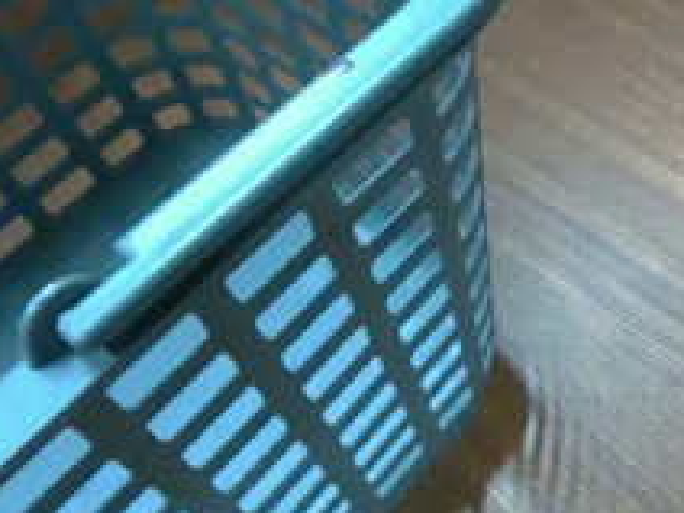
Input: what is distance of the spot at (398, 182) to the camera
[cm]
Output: 29.7 cm
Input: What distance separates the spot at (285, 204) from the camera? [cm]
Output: 23.2 cm
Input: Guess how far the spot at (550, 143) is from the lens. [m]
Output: 0.565 m
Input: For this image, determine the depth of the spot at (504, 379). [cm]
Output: 49.9 cm
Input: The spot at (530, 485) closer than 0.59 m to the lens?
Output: Yes
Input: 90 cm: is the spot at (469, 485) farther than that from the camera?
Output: No
